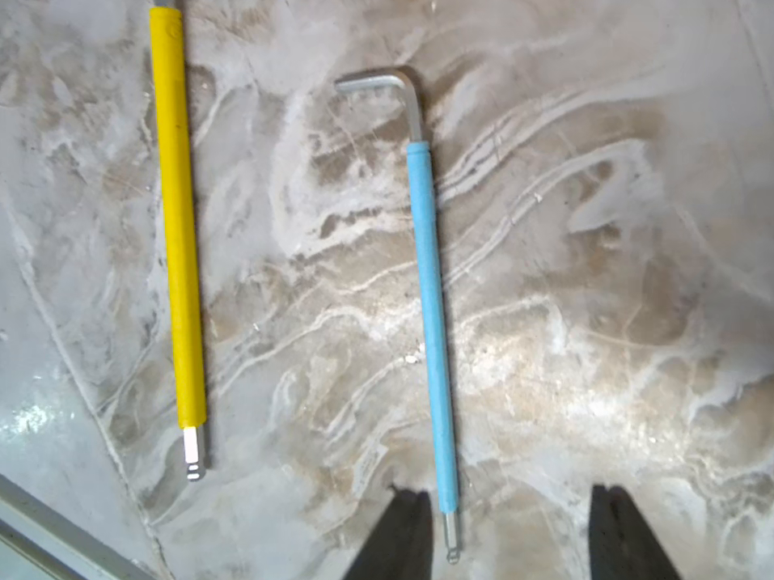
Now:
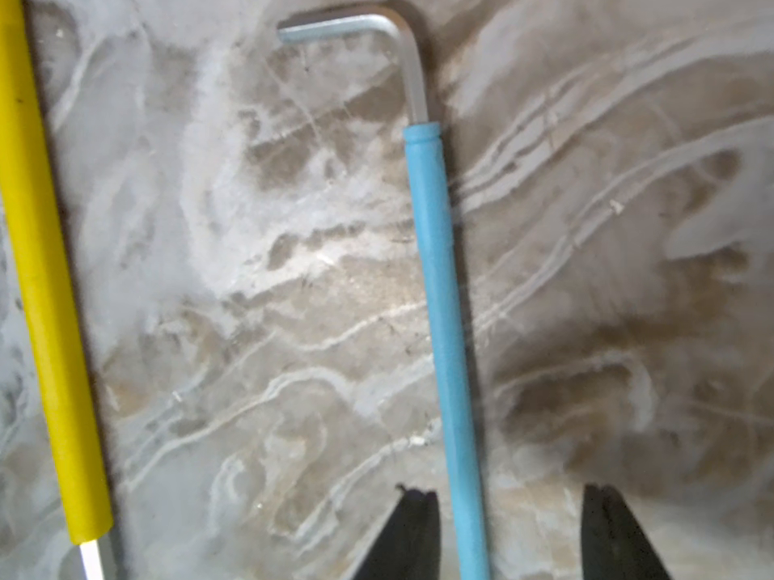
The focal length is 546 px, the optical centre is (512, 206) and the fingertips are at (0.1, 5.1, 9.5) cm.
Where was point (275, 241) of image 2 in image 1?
[325, 219]
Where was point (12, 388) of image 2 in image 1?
[149, 321]
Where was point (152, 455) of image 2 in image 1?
[236, 369]
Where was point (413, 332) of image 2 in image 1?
[410, 281]
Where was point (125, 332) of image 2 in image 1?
[226, 280]
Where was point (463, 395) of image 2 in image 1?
[440, 324]
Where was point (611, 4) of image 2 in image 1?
[532, 70]
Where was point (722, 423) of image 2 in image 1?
[608, 347]
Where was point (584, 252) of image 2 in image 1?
[518, 227]
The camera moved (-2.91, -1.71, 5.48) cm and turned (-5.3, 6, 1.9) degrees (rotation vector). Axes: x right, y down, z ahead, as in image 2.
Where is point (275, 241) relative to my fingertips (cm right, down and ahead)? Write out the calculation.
Same point in image 1: (325, 219)
Lens distortion: small
Without the rotation = (325, 219) rotated by (5.3, -6, -1.9) degrees = (258, 175)
Parallax in y = 175 - 241 = -66 px
Pixels from centre = 175 - 206 = -31 px
Depth = (focal length × move down - pixels from centre × move ahead) / parallax = (546 × (-1.71) - (-31) × 5.48) / (-66) = (-933.66 - (-169.88)) / (-66) = -763.78 / (-66) = 11.6 cm
Right of the camera = (x - centre x) × depth / focal length = (275 - 512) × 11.6 / 546 = -5.0 cm
Down from the camera = (y - centre y) × depth / focal length = (241 - 206) × 11.6 / 546 = 0.7 cm
From the fingertips = (right, down, depth) - fingertips = (-5.0, 0.7, 11.6) - (0.1, 5.1, 9.5) = (-5.1, -4.4, 2.1) cm
Is that point where the fingertips would close? no
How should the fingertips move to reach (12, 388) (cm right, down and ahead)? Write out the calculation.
Same point in image 1: (149, 321)
Lens distortion: small
Without the rotation = (149, 321) rotated by (5.3, -6, -1.9) degrees = (71, 290)
Parallax in y = 290 - 388 = -98 px
Pixels from centre = 290 - 206 = 84 px
Depth = (focal length × move down - pixels from centre × move ahead) / parallax = (546 × (-1.71) - 84 × 5.48) / (-98) = (-933.66 - 460.32) / (-98) = -1393.98 / (-98) = 14.2 cm
Right of the camera ≈ -13.1 cm
Down from the camera ≈ 4.4 cm
From the fingertips = (right, down, depth) - fingertips = (-13.1, 4.4, 14.2) - (0.1, 5.1, 9.5) = (-13.2, -0.7, 4.7) cm
Is that point where the fingertips would close? no
